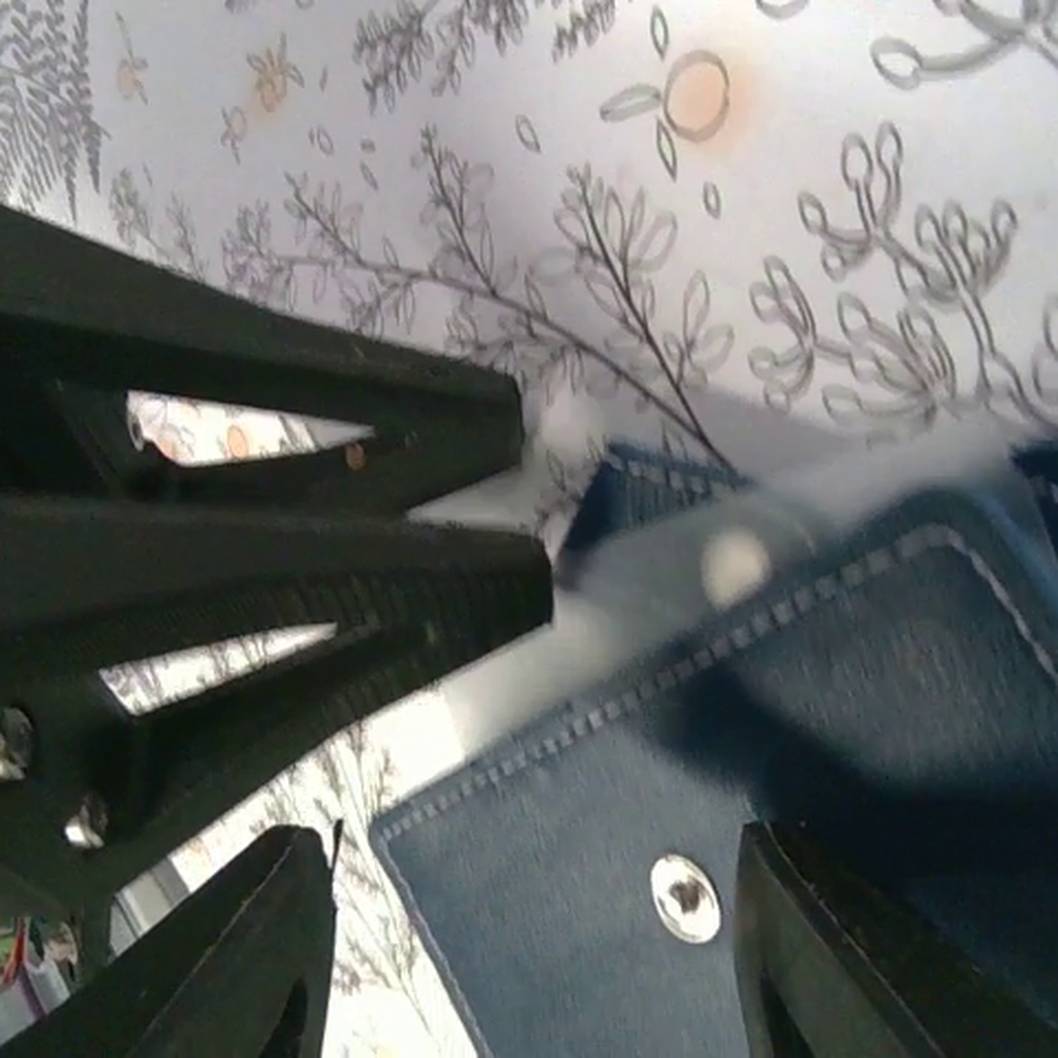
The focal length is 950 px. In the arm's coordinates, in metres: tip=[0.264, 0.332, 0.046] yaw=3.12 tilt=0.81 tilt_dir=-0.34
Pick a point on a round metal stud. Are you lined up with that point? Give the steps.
Round metal stud: at (688, 904)
Where the gripper would land if lowered straight down: (725, 774)
Error right in the picture ≈ -0.006 m
Error up in the picture ≈ -0.020 m
Picture right, in the arm's axes = (cos(yaw), sin(yaw)) = (cos(3.12), sin(3.12)) = (-1.000, 0.022)
Picture up, in the arm's axes = (-sin(yaw), cos(yaw)) = (-0.022, -1.000)
Move = error right * picture right + error up * picture up = -0.006 * (-1.000, 0.022) + (-0.020) * (-0.022, -1.000) = (0.006, 0.020) m
Target = tip + move = (0.264, 0.332) + (0.006, 0.020) = (0.270, 0.352) m
Distance to move = sqrt(0.006^2 + 0.020^2) = 0.021 m
Lined up (within 0.02 m)? 0.021 >= 0.02, so no
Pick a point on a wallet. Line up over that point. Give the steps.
Wallet: at (959, 704)
Where the gripper would land if lowered straight down: (725, 774)
Error right in the picture ≈ 0.027 m
Error up in the picture ≈ 0.017 m
Picture right, in the arm's axes = (cos(yaw), sin(yaw)) = (cos(3.12), sin(3.12)) = (-1.000, 0.022)
Picture up, in the arm's axes = (-sin(yaw), cos(yaw)) = (-0.022, -1.000)
Move = error right * picture right + error up * picture up = 0.027 * (-1.000, 0.022) + 0.017 * (-0.022, -1.000) = (-0.027, -0.016) m
Target = tip + move = (0.264, 0.332) + (-0.027, -0.016) = (0.237, 0.316) m
Distance to move = sqrt((-0.027)^2 + (-0.016)^2) = 0.031 m
Lined up before the move (within 0.02 m)? 0.031 >= 0.02, so no
